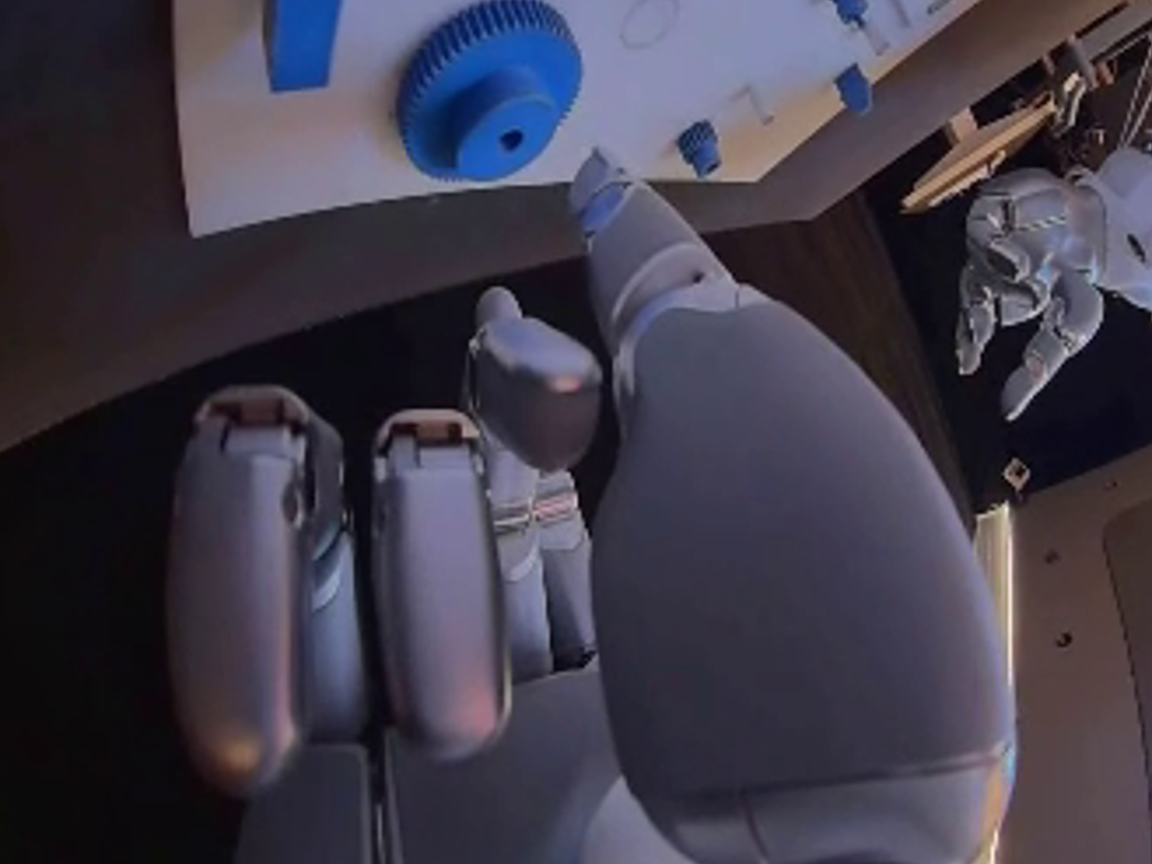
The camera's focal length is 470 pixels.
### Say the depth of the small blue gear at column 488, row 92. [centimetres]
about 12.2 centimetres

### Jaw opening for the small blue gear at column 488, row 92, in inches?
about 2.3 inches

